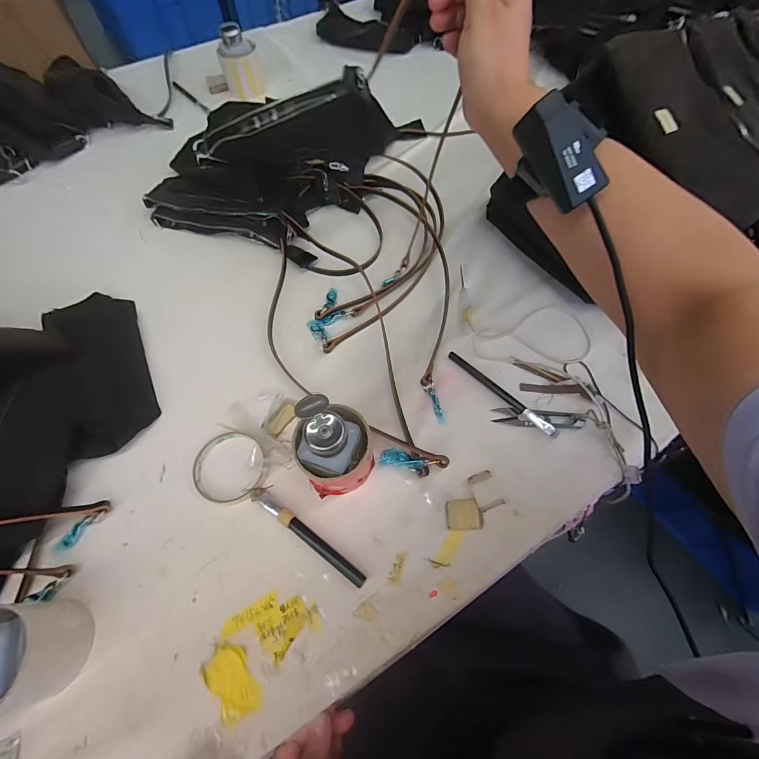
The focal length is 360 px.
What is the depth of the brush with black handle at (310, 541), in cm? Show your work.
Opposite edges: (253, 490), (364, 582)
Physical size across the view ≈ 15.1 cm
Apparent size = sqrt((364 - 253)^2 + (582 - 490)^2) = 144 px
Distance from the camera = focal length * physical size / apparent size = 360 * 15.1 / 144 = 37.8 cm
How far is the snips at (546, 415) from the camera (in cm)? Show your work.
Opposite edges: (493, 412), (586, 419)
Physical size across the view ≈ 10.9 cm
Apparent size = sqrt((586 - 493)^2 + (419 - 412)^2) = 93 px
Distance from the camera = focal length * physical size / apparent size = 360 * 10.9 / 93 = 42.2 cm
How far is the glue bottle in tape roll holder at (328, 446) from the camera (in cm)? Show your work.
Opposite edges: (324, 395), (324, 498)
Physical size across the view ≈ 10.8 cm
Apparent size = 498 - 395 = 103 px
Distance from the camera = focal length * physical size / apparent size = 360 * 10.8 / 103 = 37.7 cm
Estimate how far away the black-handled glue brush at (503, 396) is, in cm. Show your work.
Opposite edges: (448, 356), (556, 435)
Physical size across the view ≈ 16.1 cm
Apparent size = sqrt((556 - 448)^2 + (435 - 356)^2) = 134 px
Distance from the camera = focal length * physical size / apparent size = 360 * 16.1 / 134 = 43.3 cm
